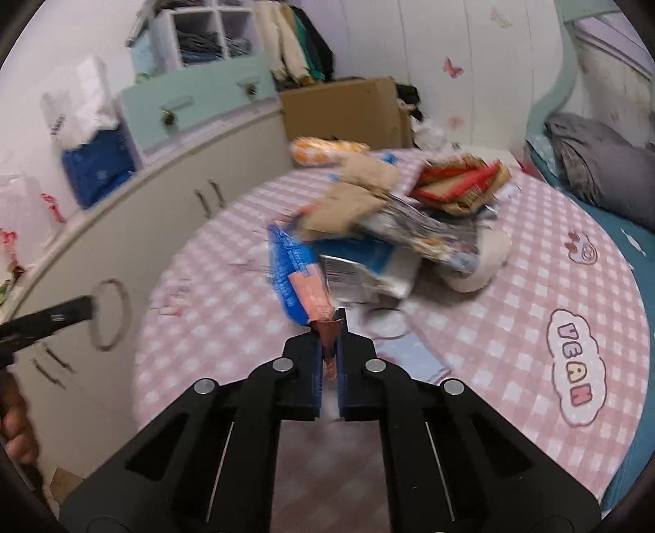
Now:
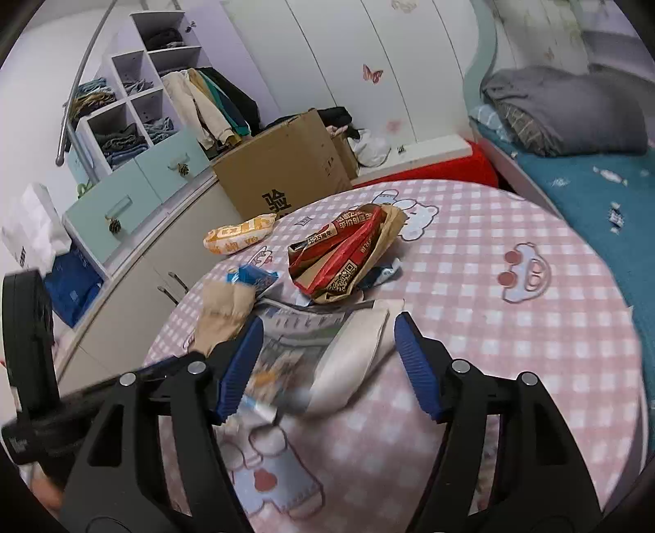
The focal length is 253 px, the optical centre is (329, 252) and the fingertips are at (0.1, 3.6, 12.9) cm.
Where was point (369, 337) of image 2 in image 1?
[502, 242]
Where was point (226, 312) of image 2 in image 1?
[375, 184]
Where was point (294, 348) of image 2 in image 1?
[440, 232]
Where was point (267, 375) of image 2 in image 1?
[431, 240]
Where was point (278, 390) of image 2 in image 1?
[455, 250]
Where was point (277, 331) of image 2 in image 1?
[415, 219]
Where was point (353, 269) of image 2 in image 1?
[478, 193]
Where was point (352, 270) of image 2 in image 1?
[477, 193]
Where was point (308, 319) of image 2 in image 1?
[434, 221]
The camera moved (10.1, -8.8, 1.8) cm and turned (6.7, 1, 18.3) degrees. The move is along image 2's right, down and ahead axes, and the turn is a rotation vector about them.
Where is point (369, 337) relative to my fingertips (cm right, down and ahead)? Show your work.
Match in image 1: (502, 242)
Lens distortion: too large to triangulate
Depth ≈ 15.6 cm
Right of the camera ≈ 2.6 cm
Down from the camera ≈ 5.5 cm
From the fingertips = (right, down, depth) − fingertips = (2.6, 5.5, 15.6) − (0.1, 3.6, 12.9) = (2.5, 1.9, 2.7) cm
Would the fingertips close on that exact spot? no
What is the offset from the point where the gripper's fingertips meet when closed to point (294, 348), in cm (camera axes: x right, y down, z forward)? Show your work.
Match in image 1: (440, 232)
Lens distortion: too large to triangulate
Depth ≈ 16.7 cm
Right of the camera ≈ -2.4 cm
Down from the camera ≈ 6.7 cm
From the fingertips = (right, down, depth) − fingertips = (-2.4, 6.7, 16.7) − (0.1, 3.6, 12.9) = (-2.5, 3.1, 3.8) cm
Would the fingertips close on that exact spot? no
